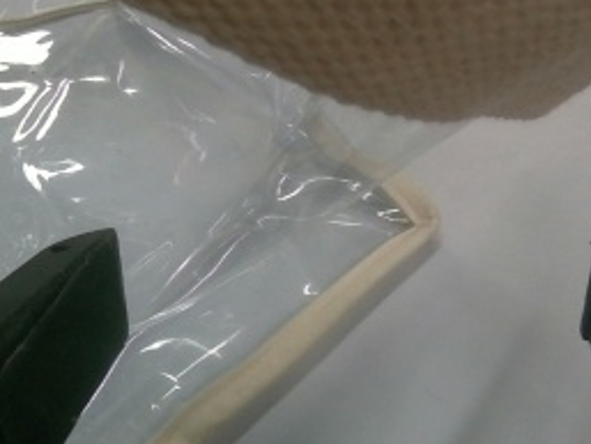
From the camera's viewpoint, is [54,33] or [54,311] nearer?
[54,311]

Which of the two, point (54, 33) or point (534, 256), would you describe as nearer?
point (534, 256)

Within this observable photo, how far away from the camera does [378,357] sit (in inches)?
5.91

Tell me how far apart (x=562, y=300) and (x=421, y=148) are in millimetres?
86

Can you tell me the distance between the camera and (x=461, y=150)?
0.728 ft

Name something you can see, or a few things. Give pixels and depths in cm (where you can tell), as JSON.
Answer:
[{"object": "clear plastic bag", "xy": [79, 157]}, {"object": "cream strap", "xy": [366, 10], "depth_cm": 4.6}]

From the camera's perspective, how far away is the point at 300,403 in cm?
13.9

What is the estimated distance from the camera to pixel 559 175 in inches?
8.49

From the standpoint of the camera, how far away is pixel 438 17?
0.05 m

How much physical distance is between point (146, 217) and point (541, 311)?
0.14m

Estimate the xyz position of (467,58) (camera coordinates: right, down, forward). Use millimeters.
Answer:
(19, -18, 54)

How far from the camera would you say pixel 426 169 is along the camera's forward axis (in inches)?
8.34

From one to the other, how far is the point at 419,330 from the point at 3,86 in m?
0.21

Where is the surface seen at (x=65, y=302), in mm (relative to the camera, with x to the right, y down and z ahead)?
(-33, 11, 71)

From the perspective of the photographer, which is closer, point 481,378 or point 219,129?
point 481,378

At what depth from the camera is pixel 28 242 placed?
0.17 meters

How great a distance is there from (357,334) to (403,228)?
0.157 ft

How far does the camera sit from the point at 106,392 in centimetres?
13.7
